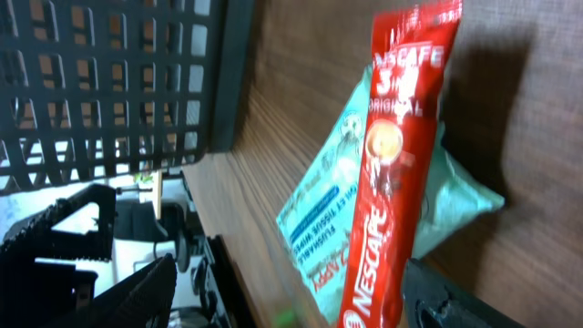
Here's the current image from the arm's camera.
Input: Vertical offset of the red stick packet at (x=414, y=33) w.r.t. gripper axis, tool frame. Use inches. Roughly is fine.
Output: Nudge it 3 inches up.
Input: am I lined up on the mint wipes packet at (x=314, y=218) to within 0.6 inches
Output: no
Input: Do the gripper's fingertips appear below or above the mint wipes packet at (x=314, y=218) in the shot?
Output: In the shot, the gripper's fingertips are below the mint wipes packet at (x=314, y=218).
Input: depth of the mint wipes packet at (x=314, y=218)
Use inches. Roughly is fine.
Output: 6 inches from the camera.
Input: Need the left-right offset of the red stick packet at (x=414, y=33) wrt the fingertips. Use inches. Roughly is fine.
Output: It's 2 inches to the right.
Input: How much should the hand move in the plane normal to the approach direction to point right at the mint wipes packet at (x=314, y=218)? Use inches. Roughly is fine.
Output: Shift 1 inch to the right and 1 inch down.
